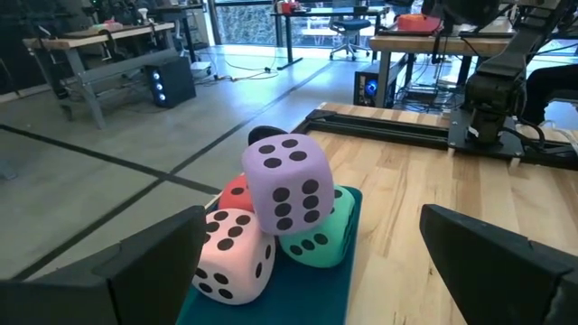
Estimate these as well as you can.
If you pan a magnifier upward starting at the photo's bottom edge, which of the purple die located at (289, 183) or the pink die located at (233, 255) does it pass over first?
Answer:
The pink die.
Moving your eyes downward from the top of the picture, which do you hit first: the pink die located at (233, 255) or the purple die located at (289, 183)?
Answer:
The purple die.
